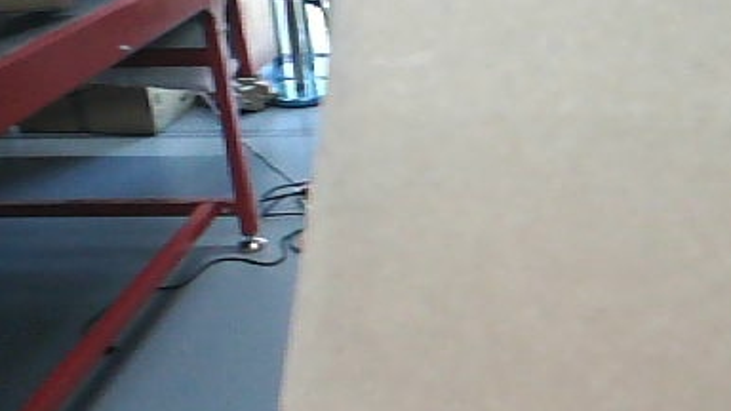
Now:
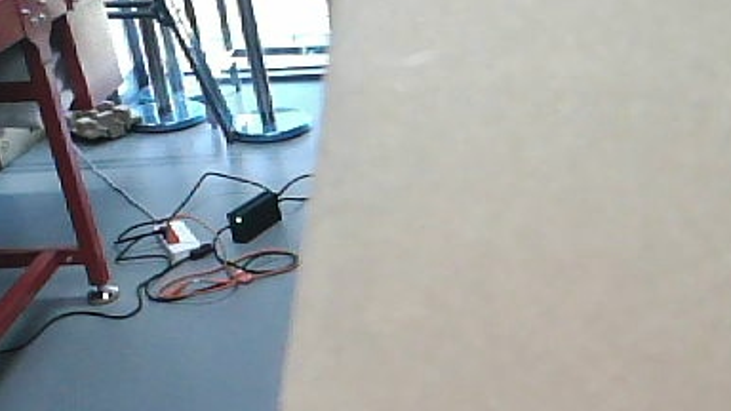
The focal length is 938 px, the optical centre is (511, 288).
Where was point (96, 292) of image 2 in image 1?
[246, 241]
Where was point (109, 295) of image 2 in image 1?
[257, 245]
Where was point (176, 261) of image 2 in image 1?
hidden
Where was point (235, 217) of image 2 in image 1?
hidden
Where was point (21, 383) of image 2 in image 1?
[186, 314]
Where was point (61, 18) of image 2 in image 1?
out of view
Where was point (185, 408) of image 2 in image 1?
hidden
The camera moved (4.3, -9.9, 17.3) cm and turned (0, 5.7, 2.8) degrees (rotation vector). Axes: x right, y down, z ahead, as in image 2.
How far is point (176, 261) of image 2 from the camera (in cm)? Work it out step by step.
In image 1: hidden, so can't triangulate
Depth ≈ 259.3 cm
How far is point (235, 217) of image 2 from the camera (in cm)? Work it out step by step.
In image 1: hidden, so can't triangulate
Depth ≈ 265.8 cm
